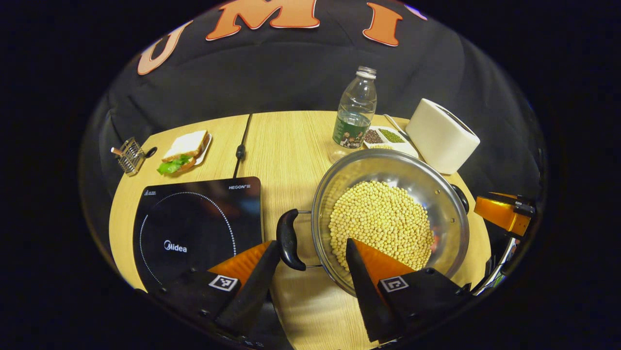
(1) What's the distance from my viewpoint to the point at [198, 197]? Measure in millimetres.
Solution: 189
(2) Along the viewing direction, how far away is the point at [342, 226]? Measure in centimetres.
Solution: 20.7
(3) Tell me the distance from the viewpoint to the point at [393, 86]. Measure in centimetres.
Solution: 37.6
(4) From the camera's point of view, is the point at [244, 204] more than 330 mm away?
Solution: No
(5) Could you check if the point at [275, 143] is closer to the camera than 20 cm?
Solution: No
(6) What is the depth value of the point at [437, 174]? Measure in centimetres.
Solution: 20.5
